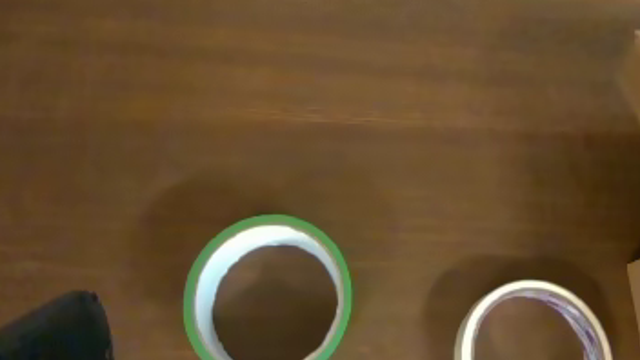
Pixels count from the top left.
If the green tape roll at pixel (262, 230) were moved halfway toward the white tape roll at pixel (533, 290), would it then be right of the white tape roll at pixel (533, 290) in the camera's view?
No
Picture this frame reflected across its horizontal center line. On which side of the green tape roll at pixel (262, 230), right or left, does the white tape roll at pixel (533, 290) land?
Right
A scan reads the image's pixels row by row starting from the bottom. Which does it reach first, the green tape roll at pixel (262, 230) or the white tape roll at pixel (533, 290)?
The white tape roll
